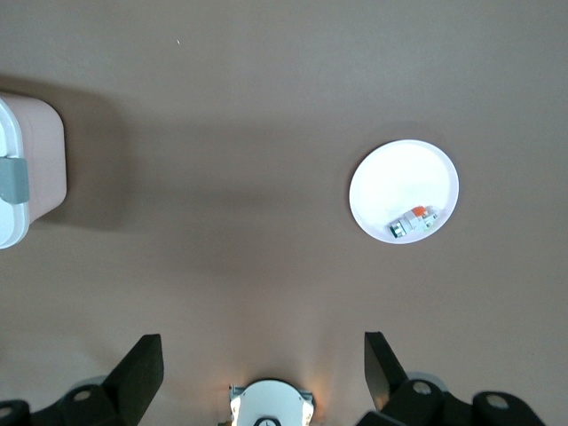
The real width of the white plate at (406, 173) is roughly 0.186 meters.
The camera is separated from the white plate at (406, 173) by 0.591 meters.
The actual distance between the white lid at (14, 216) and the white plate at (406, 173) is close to 0.610 meters.
